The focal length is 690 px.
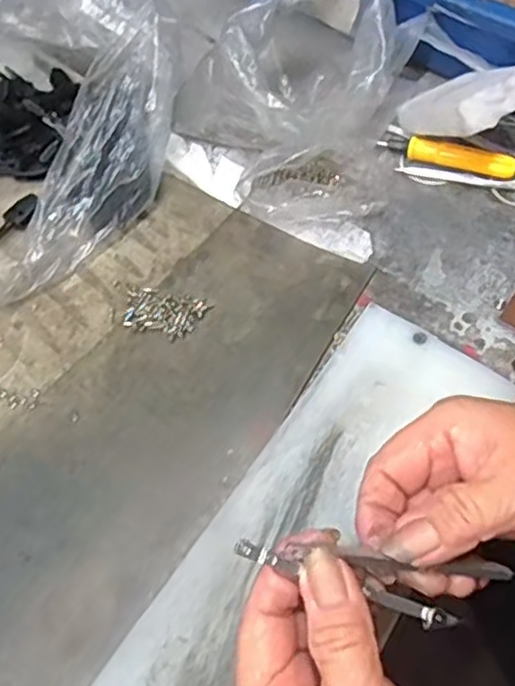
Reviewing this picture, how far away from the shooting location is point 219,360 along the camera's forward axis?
1.276 feet

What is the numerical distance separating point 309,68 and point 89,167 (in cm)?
17.5

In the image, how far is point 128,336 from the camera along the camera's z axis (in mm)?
401

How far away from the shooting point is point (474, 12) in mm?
395

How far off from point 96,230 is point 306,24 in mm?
203

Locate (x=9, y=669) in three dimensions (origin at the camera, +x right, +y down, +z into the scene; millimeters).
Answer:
(-106, 139, 329)

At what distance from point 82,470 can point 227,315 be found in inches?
4.38

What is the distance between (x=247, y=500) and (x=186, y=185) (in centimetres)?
21.0

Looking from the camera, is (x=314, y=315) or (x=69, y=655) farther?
(x=314, y=315)

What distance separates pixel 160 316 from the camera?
1.318ft

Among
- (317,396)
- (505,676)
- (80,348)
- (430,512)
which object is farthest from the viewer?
(505,676)

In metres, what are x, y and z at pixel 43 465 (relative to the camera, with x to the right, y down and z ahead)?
(-0.107, 0.060, 0.371)

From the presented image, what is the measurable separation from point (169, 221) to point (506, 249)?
0.208 meters

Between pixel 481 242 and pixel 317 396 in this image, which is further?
pixel 481 242

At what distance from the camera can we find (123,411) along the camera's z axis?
0.382 meters

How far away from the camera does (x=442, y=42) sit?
431 millimetres

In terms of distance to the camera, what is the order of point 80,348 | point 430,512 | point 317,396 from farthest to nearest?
1. point 80,348
2. point 317,396
3. point 430,512

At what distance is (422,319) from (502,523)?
157mm

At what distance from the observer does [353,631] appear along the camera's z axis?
0.793ft

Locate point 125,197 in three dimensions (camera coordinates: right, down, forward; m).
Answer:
(-0.080, -0.090, 0.423)

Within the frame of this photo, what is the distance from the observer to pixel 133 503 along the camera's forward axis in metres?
0.359

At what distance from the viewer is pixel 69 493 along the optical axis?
0.364 m

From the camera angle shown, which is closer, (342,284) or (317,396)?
(317,396)
